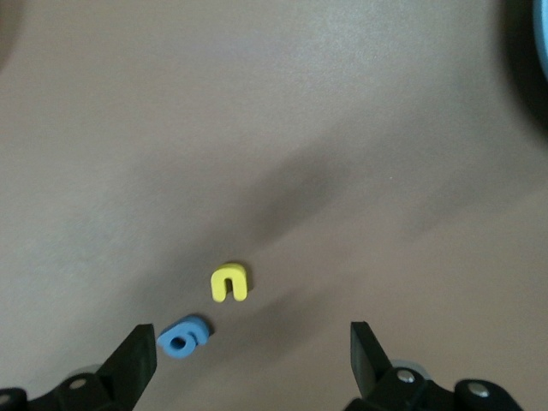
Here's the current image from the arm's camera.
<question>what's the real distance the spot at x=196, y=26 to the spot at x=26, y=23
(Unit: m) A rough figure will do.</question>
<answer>Around 0.10 m.</answer>
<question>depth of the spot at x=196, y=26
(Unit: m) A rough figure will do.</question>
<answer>Around 0.19 m.</answer>
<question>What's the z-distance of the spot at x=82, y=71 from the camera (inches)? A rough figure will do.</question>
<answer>Around 8 in.</answer>
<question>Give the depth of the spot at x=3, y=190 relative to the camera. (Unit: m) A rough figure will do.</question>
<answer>Around 0.21 m.</answer>
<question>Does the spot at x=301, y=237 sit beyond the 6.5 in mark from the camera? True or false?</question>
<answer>True.</answer>
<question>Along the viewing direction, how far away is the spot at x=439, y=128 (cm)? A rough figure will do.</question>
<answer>Around 21 cm.</answer>
